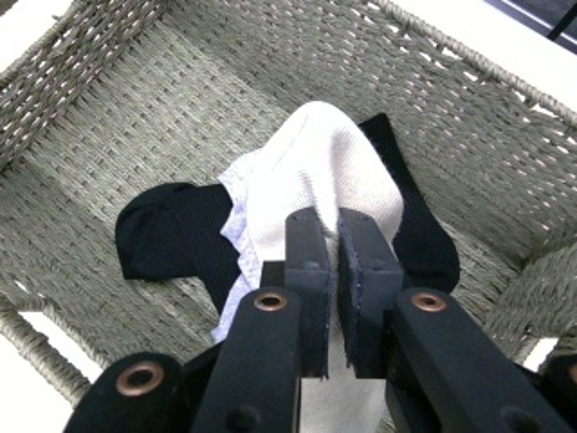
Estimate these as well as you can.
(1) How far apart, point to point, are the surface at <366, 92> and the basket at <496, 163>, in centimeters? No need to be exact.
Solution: 10 centimetres
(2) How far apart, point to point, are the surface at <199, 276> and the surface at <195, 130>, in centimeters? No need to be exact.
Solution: 12 centimetres
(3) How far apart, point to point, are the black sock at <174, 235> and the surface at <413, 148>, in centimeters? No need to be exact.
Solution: 20 centimetres
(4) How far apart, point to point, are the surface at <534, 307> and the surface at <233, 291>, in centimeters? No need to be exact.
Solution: 19 centimetres
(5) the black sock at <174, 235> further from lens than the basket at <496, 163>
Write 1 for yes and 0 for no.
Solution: 1
